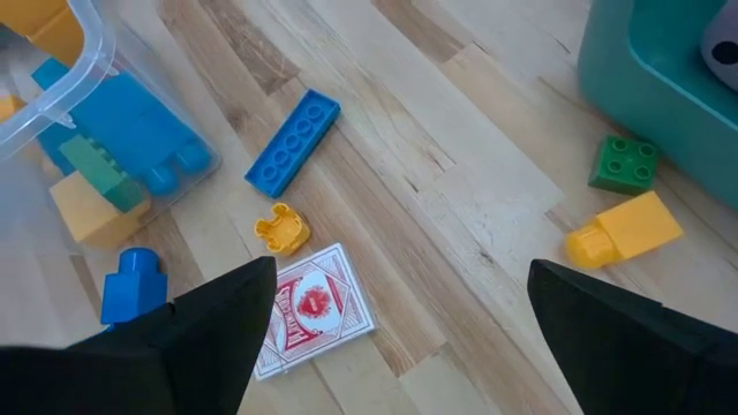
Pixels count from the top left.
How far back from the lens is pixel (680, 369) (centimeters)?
Approximately 6.1 centimeters.
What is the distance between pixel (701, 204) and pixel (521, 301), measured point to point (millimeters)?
Around 137 millimeters, point to point.
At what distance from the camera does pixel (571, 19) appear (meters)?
Around 0.309 meters.
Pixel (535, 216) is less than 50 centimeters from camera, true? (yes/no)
Yes.
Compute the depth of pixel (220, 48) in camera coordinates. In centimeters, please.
It's 37.5 centimeters away.
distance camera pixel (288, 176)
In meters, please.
Roughly 0.309 meters from the viewpoint.
